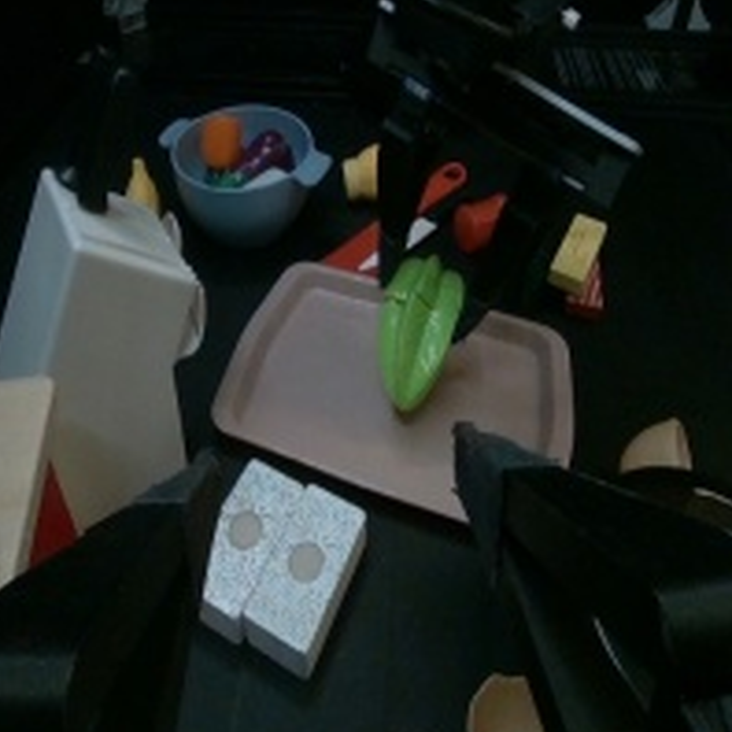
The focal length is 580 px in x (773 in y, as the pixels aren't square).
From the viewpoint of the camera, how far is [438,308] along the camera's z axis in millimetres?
417

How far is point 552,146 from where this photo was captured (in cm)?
25.3

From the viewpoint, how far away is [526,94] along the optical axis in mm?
251

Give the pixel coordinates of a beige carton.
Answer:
[94,327]

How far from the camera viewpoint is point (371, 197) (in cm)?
62.5

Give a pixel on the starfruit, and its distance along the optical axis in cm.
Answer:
(419, 341), 41.9 cm

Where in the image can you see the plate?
[297, 397]

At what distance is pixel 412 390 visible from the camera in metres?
0.420

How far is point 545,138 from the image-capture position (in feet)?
0.833

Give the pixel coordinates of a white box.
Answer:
[282,563]

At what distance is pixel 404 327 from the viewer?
16.24 inches
